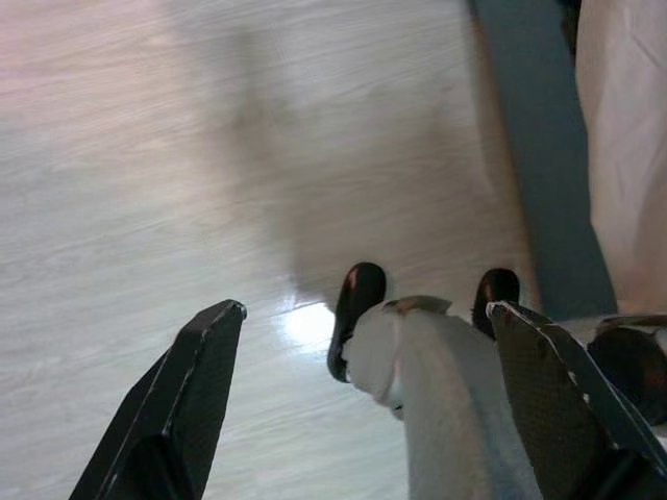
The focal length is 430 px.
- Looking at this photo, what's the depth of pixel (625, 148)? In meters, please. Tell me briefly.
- The picture puts pixel (625, 148) at a depth of 0.379 metres.
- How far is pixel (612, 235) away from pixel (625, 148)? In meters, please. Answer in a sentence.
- The segment joining pixel (612, 235) and pixel (625, 148) has a length of 0.083 metres.
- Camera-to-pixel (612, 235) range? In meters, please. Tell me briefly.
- The camera sees pixel (612, 235) at a depth of 0.408 metres.
